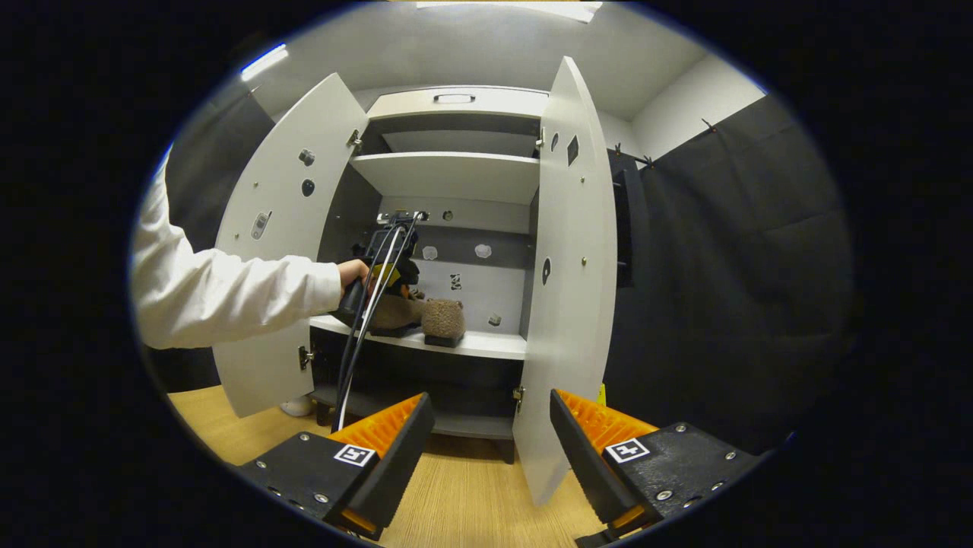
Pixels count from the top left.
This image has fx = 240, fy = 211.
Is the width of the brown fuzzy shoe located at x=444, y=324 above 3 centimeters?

Yes.

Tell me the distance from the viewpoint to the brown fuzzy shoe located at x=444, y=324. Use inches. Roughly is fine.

17 inches.

